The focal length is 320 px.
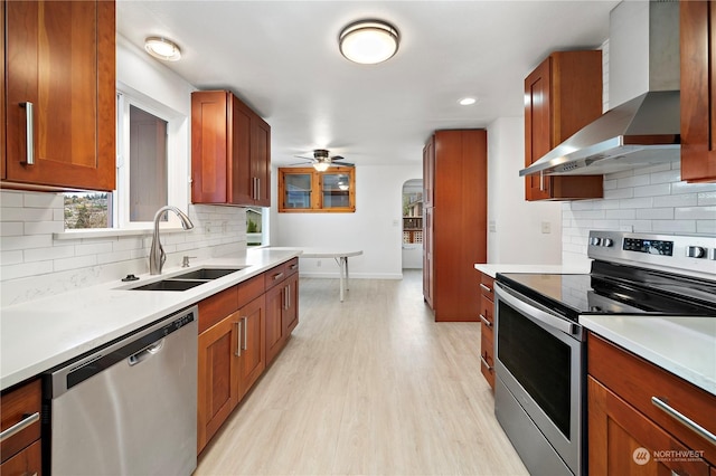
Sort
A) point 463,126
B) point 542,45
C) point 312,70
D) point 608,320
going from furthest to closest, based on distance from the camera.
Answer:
point 463,126
point 312,70
point 542,45
point 608,320

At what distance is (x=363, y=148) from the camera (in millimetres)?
5148

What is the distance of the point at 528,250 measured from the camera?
3475 millimetres

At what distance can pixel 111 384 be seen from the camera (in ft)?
3.30

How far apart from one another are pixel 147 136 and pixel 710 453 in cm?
314

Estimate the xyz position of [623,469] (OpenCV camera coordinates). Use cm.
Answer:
(78, 68, 93)

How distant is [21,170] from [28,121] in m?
0.16

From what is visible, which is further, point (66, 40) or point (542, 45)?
point (542, 45)

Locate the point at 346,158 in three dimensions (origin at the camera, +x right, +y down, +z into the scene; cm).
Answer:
(-22, -149, 593)

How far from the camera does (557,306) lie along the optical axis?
1.25 metres

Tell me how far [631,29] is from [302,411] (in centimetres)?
279

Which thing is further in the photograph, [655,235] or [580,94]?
[580,94]

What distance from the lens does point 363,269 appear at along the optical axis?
6.81 meters

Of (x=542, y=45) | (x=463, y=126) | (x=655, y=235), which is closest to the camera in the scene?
(x=655, y=235)

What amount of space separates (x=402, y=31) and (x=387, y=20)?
14 cm

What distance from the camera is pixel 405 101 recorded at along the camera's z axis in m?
3.05

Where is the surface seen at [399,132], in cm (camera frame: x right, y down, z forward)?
(55, -139, 417)

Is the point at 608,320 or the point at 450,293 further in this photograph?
the point at 450,293

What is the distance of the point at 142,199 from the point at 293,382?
5.74ft

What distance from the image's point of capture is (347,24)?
6.10ft

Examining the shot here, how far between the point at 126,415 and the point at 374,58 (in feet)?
7.10

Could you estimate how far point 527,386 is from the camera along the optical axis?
1529mm

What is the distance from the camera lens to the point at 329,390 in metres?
2.28
